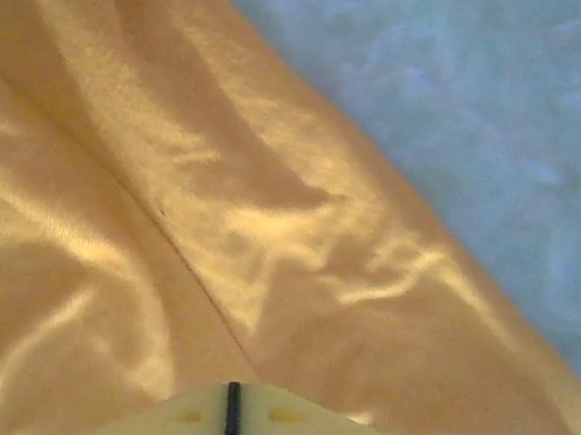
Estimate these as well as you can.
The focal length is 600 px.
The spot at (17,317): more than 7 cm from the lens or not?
yes
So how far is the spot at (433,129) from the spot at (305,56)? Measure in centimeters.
6.2 cm
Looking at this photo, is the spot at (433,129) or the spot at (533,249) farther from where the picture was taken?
the spot at (533,249)
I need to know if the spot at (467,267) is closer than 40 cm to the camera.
yes
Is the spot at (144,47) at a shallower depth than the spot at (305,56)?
yes
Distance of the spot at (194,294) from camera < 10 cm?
no
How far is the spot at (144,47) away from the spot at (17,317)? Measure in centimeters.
8.2 cm
